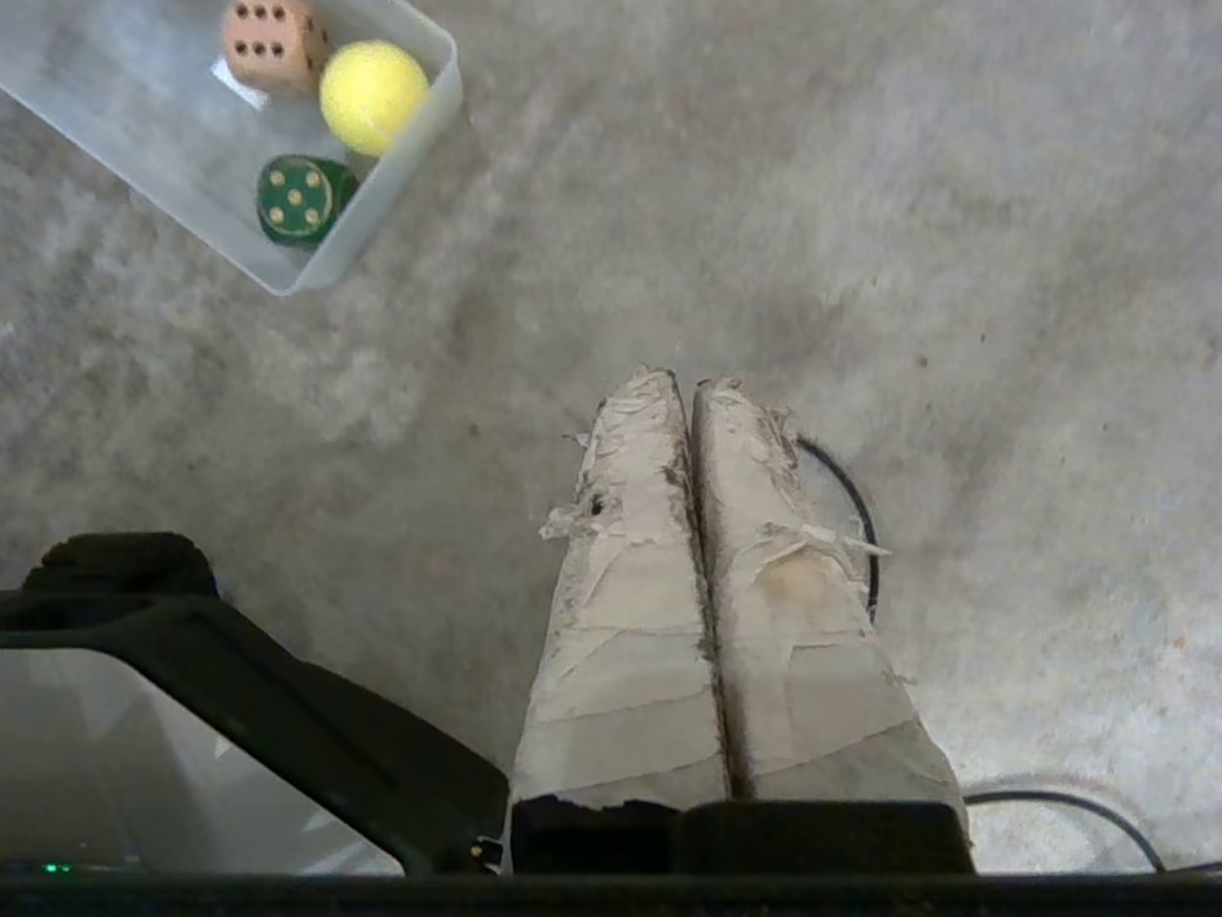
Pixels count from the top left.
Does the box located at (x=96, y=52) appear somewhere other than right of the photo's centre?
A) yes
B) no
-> A
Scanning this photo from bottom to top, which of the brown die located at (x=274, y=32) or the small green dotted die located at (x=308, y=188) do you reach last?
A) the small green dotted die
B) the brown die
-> B
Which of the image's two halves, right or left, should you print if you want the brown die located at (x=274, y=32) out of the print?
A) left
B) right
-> B
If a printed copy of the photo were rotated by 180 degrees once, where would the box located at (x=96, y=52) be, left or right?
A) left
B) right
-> B
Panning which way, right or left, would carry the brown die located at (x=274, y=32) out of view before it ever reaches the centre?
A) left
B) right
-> B
